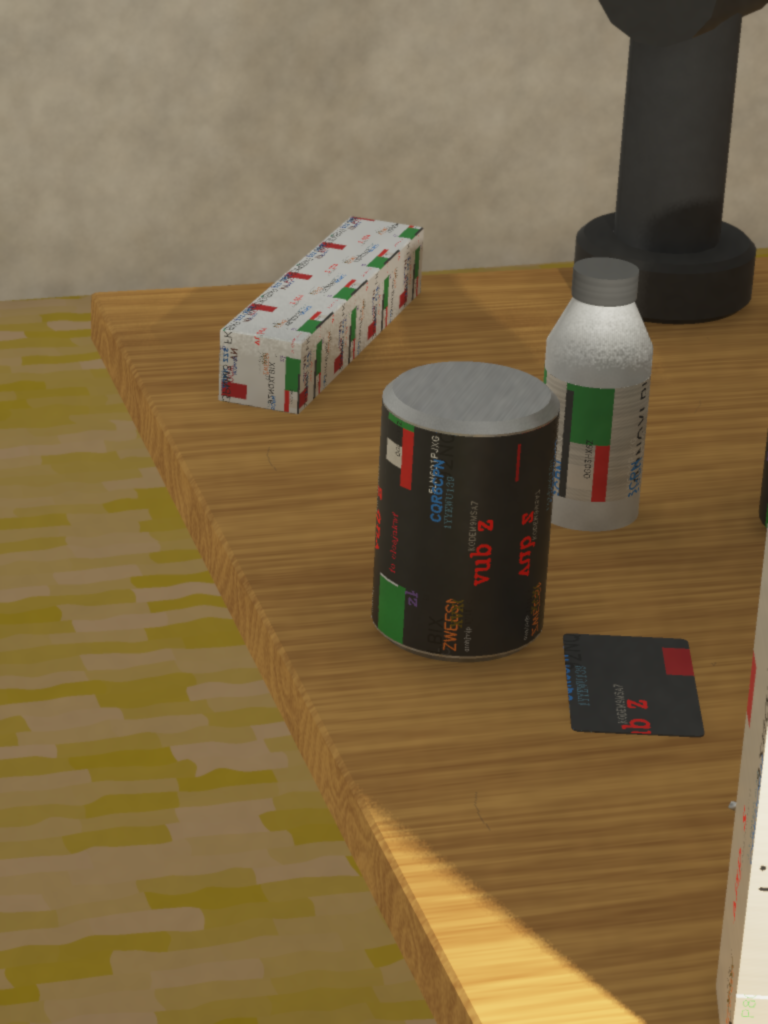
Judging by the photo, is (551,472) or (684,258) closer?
(551,472)

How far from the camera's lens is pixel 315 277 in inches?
59.68

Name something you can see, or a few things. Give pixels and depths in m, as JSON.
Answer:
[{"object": "bottle", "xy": [599, 397], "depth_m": 1.308}, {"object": "can", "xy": [464, 510], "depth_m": 1.176}]

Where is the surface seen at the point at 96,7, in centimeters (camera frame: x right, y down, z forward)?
(-38.3, -67.3, 383.5)

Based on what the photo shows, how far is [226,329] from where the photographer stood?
1.441 m

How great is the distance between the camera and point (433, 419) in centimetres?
116.7

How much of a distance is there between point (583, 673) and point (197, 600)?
197.1 cm

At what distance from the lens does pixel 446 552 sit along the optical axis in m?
1.185

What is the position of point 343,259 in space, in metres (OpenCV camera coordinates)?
(-0.022, -0.136, 1.543)

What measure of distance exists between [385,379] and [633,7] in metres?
0.243

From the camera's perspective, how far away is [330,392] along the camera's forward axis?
1.475 meters

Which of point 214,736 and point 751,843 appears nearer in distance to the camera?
point 751,843

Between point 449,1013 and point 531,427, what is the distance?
271 millimetres

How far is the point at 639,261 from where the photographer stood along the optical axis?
157.7cm

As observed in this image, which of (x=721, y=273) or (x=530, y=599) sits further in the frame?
(x=721, y=273)

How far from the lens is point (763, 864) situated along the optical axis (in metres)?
0.910

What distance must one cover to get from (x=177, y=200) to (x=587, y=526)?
2.714 m

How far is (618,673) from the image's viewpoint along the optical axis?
3.956 ft
